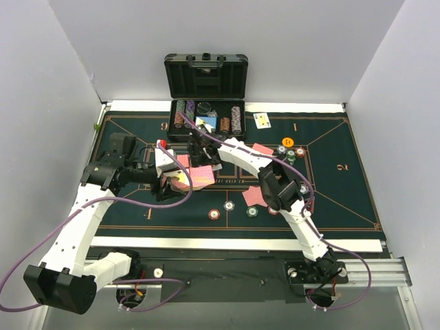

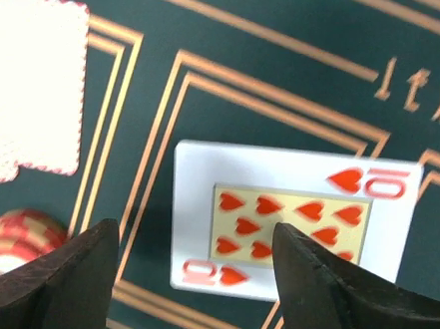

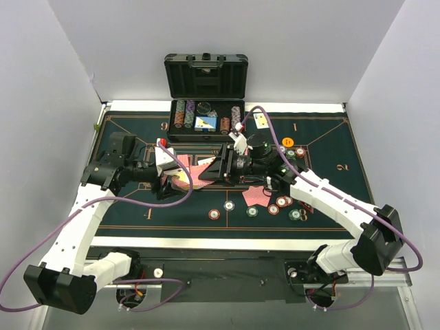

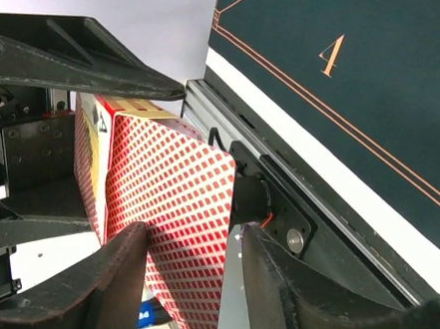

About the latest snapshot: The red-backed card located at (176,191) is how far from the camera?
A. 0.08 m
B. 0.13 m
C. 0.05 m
B
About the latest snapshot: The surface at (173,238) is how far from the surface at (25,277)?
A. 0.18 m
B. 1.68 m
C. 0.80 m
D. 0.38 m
D
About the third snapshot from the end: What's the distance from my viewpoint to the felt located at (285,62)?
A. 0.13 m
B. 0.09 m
A
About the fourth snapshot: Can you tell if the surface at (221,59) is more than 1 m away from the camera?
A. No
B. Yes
A
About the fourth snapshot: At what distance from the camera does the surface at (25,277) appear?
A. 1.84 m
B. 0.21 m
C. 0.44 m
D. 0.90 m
C
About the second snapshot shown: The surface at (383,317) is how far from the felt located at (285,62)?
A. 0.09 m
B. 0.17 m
A
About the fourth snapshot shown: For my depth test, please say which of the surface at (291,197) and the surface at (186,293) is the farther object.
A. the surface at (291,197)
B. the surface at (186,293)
A
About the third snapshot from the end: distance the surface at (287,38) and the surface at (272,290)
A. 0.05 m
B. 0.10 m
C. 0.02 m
B
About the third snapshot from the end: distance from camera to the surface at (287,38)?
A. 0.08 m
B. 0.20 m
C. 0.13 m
C
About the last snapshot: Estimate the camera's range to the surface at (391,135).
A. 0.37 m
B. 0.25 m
A
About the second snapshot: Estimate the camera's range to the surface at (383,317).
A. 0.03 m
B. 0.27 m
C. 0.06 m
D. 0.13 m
C
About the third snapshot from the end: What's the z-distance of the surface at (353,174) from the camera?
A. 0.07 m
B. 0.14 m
B
